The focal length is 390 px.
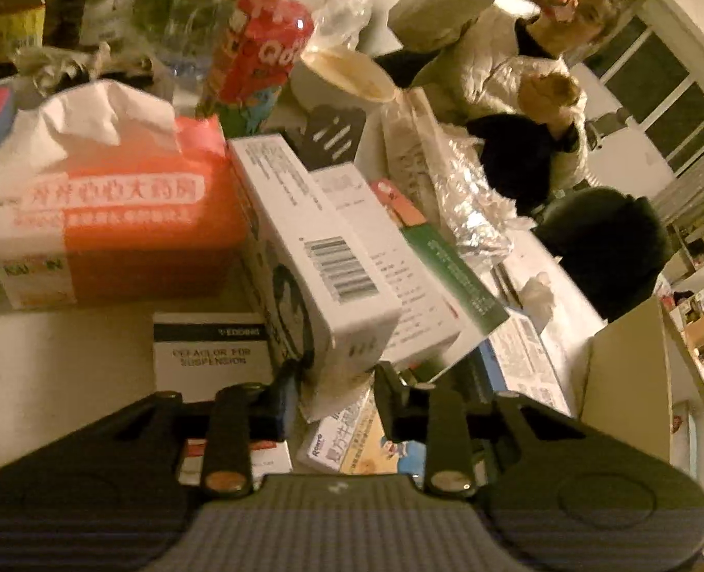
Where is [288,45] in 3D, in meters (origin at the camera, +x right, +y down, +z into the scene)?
(-0.040, -0.157, 0.213)

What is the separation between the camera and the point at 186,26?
257 millimetres

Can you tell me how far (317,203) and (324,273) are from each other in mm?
37

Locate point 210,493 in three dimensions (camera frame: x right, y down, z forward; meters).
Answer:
(-0.025, 0.037, 0.058)

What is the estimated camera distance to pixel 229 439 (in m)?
0.07

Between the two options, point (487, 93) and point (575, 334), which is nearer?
point (575, 334)

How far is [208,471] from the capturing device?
62 millimetres

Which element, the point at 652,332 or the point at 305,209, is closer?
the point at 305,209

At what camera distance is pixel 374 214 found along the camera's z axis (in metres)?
0.23

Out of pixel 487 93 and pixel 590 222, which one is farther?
pixel 590 222

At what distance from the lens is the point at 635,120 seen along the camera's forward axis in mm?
3225

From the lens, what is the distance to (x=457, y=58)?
653mm

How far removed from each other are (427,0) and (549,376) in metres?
0.66

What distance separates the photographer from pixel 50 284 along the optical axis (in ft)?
0.46

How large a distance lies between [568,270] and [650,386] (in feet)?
2.43

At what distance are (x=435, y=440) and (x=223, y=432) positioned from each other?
44mm

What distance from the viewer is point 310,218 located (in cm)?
14.3
